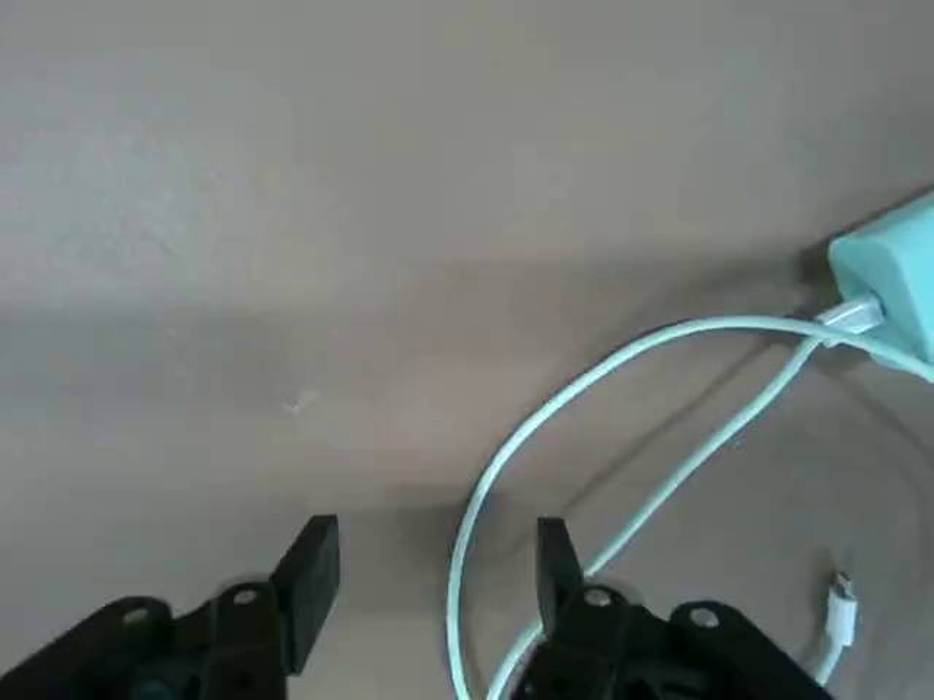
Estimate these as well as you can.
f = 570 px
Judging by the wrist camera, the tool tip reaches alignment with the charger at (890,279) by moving up.
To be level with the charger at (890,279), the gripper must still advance 0.7 centimetres.
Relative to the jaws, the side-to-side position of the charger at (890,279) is 12.2 centimetres to the right.
